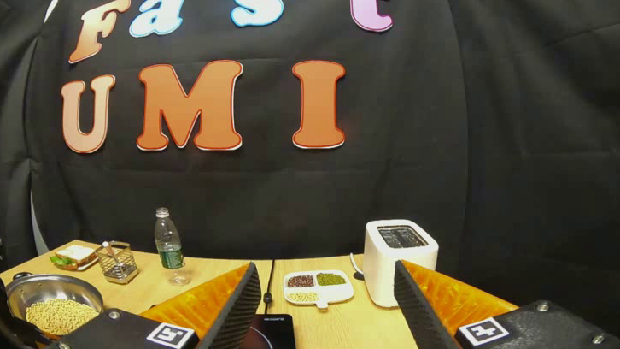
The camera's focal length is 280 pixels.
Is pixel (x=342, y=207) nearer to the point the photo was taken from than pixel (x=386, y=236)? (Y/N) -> N
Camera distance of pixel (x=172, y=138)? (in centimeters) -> ~82.8 centimetres
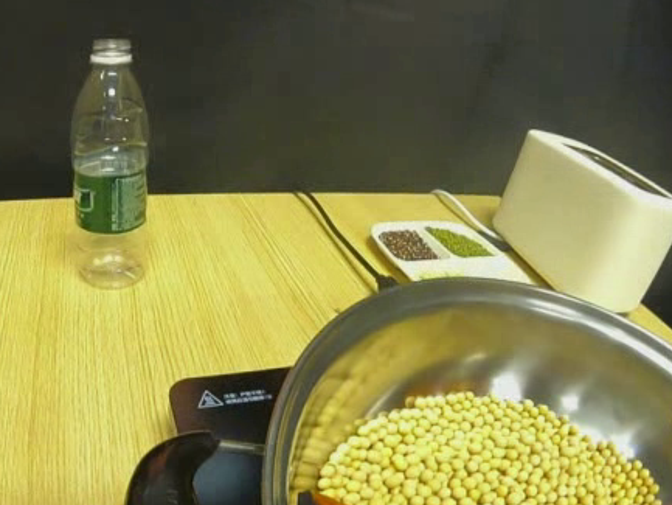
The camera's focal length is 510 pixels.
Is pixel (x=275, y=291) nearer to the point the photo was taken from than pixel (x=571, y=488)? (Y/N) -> N
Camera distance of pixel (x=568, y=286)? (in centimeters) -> ~50.4 centimetres
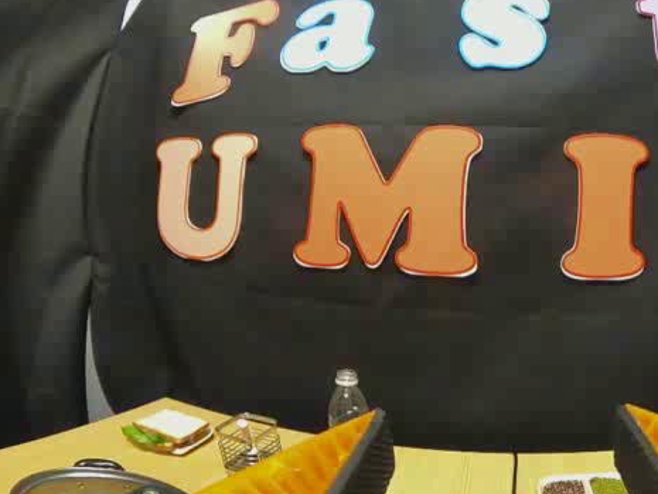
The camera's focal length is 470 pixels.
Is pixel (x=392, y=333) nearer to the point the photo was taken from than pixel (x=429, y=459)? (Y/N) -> N
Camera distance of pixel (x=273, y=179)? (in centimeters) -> ~99.1 centimetres
